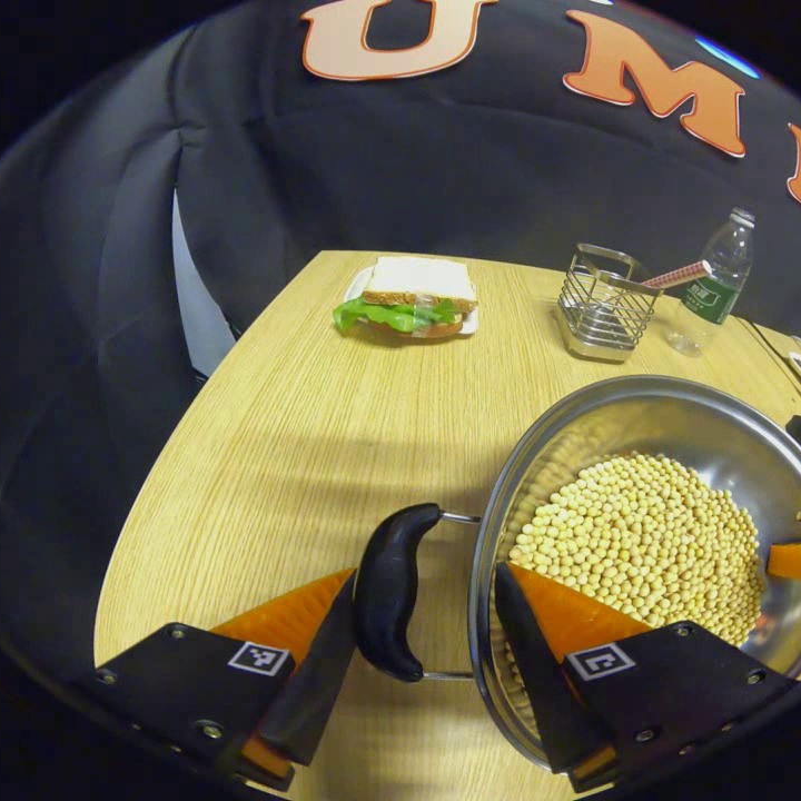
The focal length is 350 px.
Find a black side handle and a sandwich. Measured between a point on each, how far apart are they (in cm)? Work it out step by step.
Black side handle: pixel (386, 641), depth: about 9.8 cm
Sandwich: pixel (415, 302), depth: about 29.0 cm
Difference across the image: about 19.5 cm
Depth difference = 29.0 - 9.8 = 19.2 cm
Distance = sqrt(difference across the image^2 + depth difference^2) = sqrt(19.5^2 + 19.2^2) = 27.4 cm
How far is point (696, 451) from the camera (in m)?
0.197
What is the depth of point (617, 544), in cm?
16.6
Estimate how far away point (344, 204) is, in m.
0.438
